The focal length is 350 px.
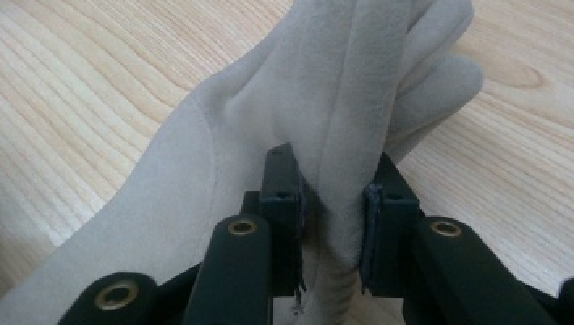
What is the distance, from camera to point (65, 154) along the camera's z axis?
0.14m

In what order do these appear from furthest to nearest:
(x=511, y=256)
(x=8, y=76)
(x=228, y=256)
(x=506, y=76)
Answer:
1. (x=8, y=76)
2. (x=506, y=76)
3. (x=511, y=256)
4. (x=228, y=256)

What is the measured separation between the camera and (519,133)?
5.19 inches

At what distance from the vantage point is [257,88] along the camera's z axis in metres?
0.13

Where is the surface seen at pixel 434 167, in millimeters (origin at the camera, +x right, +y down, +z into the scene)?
(54, 2, 129)

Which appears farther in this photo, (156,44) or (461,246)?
(156,44)

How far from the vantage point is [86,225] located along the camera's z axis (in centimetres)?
11.7

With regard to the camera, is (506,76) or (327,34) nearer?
(327,34)

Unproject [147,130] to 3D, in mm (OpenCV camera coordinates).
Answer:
(-57, -13, 144)

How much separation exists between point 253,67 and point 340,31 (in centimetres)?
7.3

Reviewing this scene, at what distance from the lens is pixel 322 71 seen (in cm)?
8.4

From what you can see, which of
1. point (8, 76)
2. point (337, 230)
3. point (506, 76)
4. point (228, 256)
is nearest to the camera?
point (228, 256)

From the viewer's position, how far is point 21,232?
13.1 centimetres

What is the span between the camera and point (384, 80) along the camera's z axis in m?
0.08

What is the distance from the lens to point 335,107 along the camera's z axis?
8.4 cm

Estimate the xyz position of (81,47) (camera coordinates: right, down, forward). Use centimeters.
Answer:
(-9.8, -5.5, 16.7)

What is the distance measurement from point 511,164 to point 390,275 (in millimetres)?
82

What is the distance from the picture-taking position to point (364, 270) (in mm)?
82

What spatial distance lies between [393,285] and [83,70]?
16.0cm

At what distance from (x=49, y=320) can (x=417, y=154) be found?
0.13 metres

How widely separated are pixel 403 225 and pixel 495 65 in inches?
4.30

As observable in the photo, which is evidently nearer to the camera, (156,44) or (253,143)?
(253,143)

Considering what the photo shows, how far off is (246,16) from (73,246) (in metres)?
0.12
